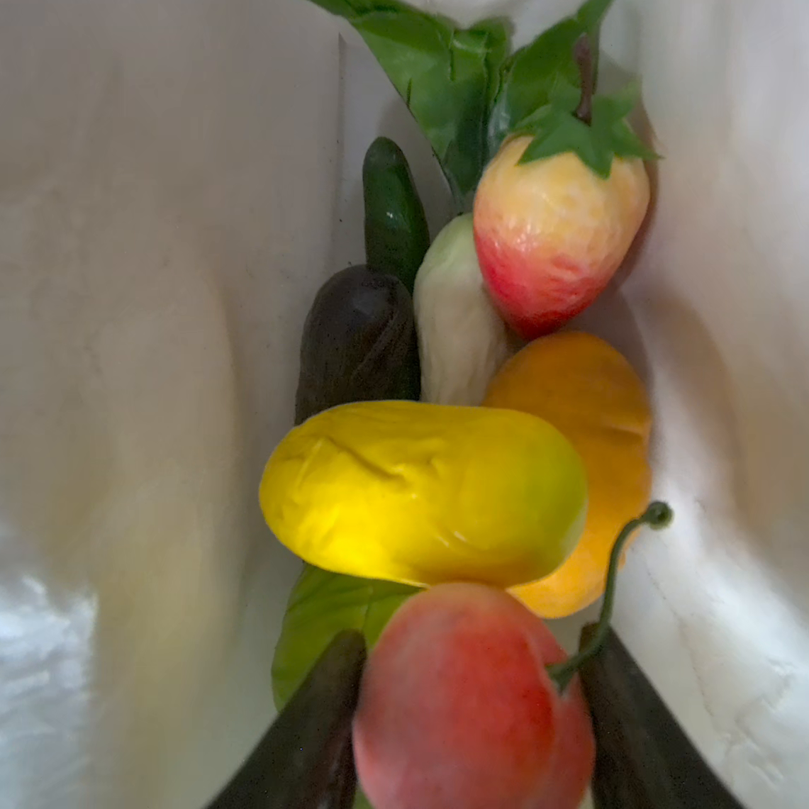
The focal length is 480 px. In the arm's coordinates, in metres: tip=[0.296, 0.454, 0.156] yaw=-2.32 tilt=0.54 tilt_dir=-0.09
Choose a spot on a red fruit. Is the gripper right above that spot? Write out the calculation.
Red fruit: pixel (452, 700)
Going straight down, the gripper lands at: (470, 651)
Offset right in the image ~ 0.004 m
Offset up in the image ~ 0.005 m, ignoring height (the point only appears below the landing spot because of the viewpoint)
Image right, in the arm's axes = (cos(yaw), sin(yaw)) = (cos(-2.32), sin(-2.32)) = (-0.681, -0.732)
Image up, in the arm's axes = (-sin(yaw), cos(yaw)) = (0.732, -0.681)
Move = offset right * image right + offset up * image up = 0.004 * (-0.681, -0.732) + 0.005 * (0.732, -0.681) = (0.001, -0.006) m
Goal = tip + move = (0.296, 0.454) + (0.001, -0.006) = (0.297, 0.448) m
Length of the move = sqrt(0.001**2 + (-0.006)**2) = 0.006 m
Lined up (within 0.02 m)? 0.006 < 0.02, so yes
